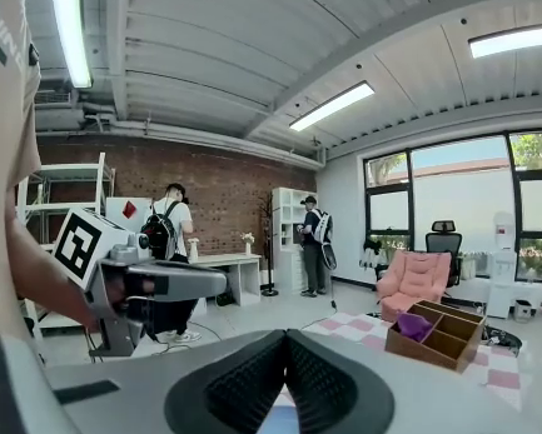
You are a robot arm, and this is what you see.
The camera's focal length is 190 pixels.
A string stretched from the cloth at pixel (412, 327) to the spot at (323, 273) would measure 2.86 m.
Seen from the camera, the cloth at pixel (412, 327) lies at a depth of 0.33 m.
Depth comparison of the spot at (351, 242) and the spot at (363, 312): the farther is the spot at (351, 242).
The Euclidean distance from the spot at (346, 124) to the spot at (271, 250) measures 2.62 m.
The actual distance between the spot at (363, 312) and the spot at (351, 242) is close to 1.65 m.
